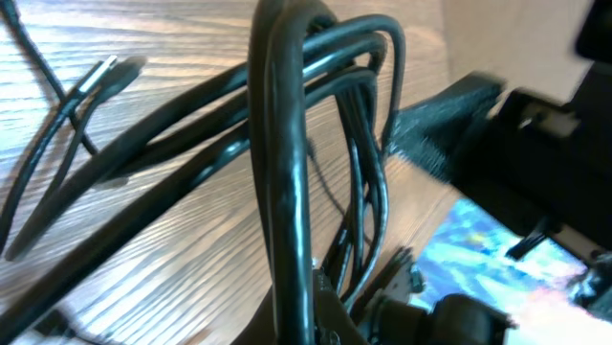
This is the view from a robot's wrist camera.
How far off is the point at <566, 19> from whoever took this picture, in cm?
It's about 61.1 centimeters away.
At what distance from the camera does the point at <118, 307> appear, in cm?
The depth is 20.8 centimeters.
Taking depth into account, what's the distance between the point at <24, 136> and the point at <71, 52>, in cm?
My estimate is 5.8 centimeters.
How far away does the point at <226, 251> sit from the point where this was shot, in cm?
Roughly 27.3 centimeters.
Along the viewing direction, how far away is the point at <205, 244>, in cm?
The point at <205, 244> sits about 25.8 centimeters away.
